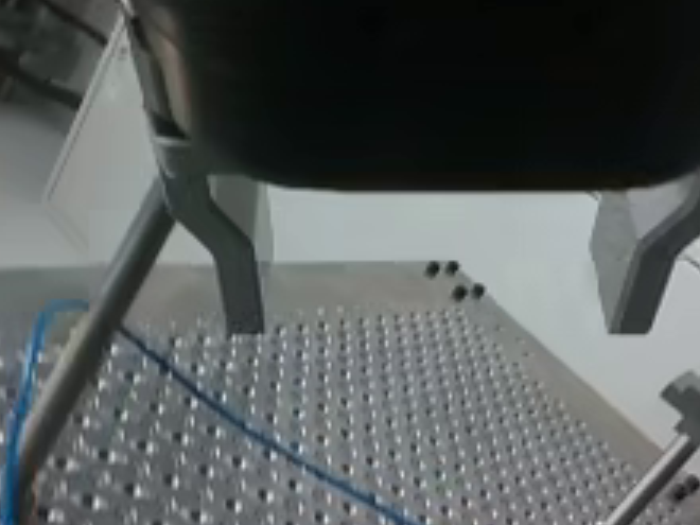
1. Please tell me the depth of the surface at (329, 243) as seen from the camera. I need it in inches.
56.4
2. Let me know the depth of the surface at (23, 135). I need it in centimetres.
208.9
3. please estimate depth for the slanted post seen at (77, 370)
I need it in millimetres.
317
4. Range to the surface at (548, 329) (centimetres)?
120.2
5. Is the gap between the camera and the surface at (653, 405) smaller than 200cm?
yep
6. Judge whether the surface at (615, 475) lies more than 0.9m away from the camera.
nope
